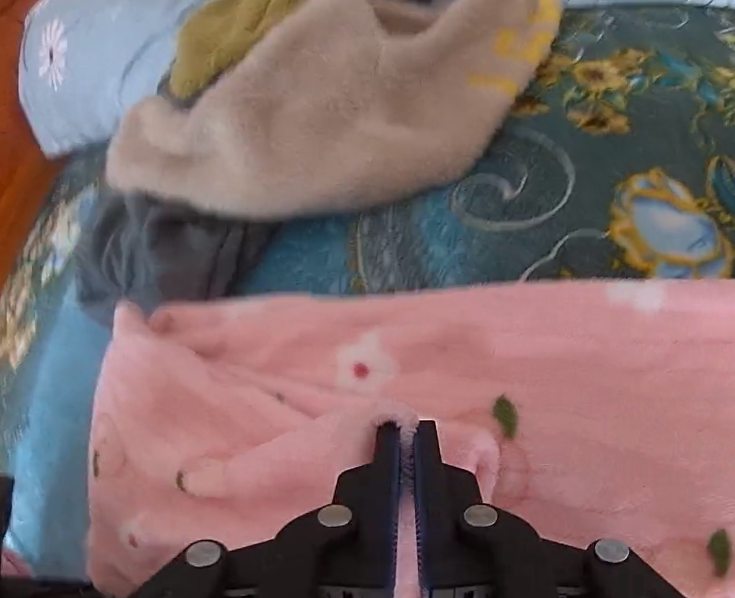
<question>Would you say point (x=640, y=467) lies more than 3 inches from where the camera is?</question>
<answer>Yes</answer>
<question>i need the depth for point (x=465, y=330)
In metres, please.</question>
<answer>0.182 metres</answer>
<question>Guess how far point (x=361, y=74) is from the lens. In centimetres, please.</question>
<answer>27.0 centimetres</answer>
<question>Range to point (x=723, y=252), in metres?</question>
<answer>0.160 metres</answer>
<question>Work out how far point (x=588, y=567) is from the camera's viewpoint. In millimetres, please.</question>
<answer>59 millimetres</answer>
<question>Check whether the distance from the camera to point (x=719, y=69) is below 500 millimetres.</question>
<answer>Yes</answer>
